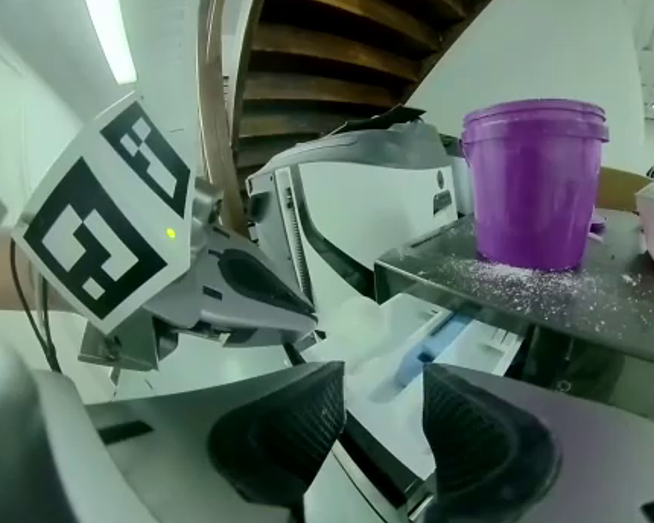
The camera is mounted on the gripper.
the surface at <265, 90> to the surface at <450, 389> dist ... 57.8 inches
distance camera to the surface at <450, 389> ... 2.7 inches
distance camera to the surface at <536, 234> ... 6.4 inches
